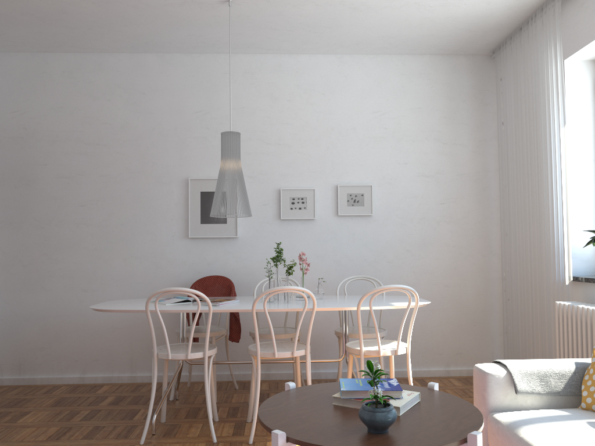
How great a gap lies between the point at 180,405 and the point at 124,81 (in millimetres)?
2820

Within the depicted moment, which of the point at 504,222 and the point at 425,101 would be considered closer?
the point at 504,222

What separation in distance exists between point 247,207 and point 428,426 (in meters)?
2.43

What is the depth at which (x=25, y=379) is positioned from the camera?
4.43 meters

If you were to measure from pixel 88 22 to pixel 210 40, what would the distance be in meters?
0.96

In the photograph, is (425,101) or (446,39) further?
(425,101)

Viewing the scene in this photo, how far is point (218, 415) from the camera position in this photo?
3.54m

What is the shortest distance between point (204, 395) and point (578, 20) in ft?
12.5

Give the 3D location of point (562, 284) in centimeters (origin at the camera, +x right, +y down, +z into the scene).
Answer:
(181, 36, 351)

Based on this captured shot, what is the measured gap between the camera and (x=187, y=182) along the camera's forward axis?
4.57 meters

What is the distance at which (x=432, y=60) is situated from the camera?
4.70 metres

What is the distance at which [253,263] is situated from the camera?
457 cm

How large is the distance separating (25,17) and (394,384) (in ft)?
12.8

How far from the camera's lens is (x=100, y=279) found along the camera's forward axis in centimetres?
451

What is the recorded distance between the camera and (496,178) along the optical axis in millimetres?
4686

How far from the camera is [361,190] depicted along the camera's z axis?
459cm

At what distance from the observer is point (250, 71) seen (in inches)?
182

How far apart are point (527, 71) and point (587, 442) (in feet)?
9.99

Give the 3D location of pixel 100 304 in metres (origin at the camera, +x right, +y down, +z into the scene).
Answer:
(-1.35, 0.50, 3.52)

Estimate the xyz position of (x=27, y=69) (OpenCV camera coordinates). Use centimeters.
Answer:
(-239, -144, 456)
